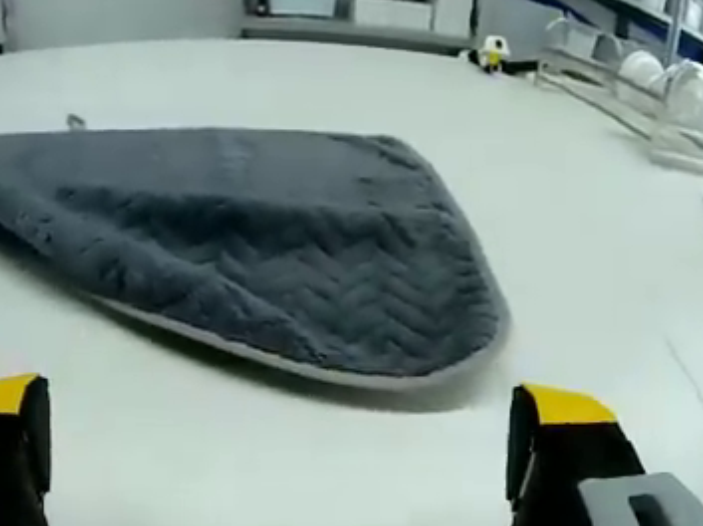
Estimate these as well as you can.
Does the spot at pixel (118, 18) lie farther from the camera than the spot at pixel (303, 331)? Yes.
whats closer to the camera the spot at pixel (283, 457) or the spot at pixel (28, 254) The spot at pixel (283, 457).
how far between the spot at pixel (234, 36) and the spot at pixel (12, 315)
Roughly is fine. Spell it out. One hundred six inches.
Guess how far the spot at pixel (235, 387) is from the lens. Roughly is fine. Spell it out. Seven inches.
